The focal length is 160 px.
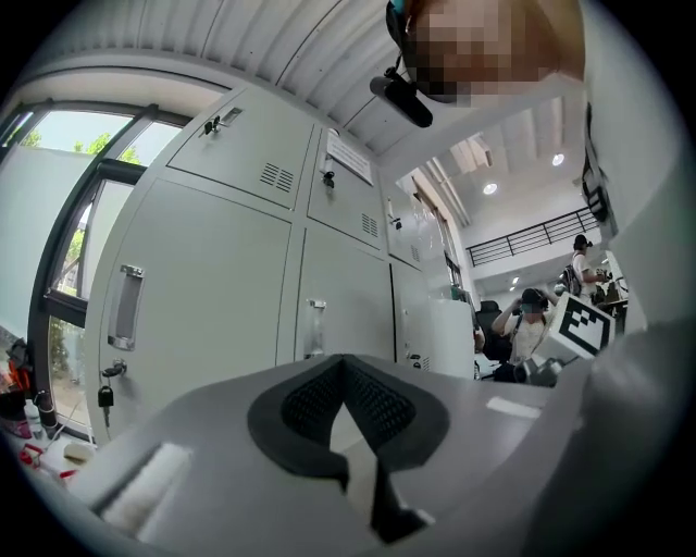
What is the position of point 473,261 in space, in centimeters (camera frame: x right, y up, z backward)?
(464.6, 53.0, -512.0)

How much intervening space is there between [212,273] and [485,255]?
693.6 centimetres

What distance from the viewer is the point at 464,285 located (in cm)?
476.8

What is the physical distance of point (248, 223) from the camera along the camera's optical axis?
0.249 metres

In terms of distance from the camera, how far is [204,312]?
18.0 cm

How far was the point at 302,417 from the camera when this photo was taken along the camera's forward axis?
0.209 feet

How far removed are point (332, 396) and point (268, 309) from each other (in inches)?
7.55

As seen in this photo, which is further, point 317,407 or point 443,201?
point 443,201

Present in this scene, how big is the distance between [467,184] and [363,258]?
6.147 metres

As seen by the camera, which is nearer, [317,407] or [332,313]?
[317,407]

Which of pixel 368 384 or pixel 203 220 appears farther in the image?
pixel 203 220

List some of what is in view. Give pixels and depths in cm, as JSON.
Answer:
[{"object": "white panel", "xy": [448, 337], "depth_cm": 59.8}]

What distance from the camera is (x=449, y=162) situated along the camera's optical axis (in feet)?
12.092

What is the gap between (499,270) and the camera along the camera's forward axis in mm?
4415

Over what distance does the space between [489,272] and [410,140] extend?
18.456ft

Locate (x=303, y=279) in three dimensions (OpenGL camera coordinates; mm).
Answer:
(-78, -5, -296)

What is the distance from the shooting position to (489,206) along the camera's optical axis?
15.016 feet

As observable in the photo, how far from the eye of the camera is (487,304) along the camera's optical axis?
6.501 ft
